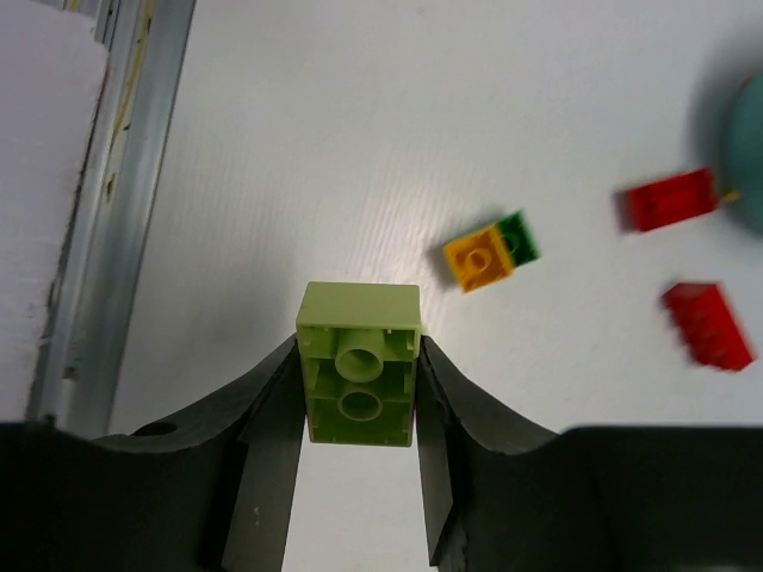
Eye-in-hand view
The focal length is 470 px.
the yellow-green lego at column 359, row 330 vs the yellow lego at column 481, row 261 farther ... the yellow lego
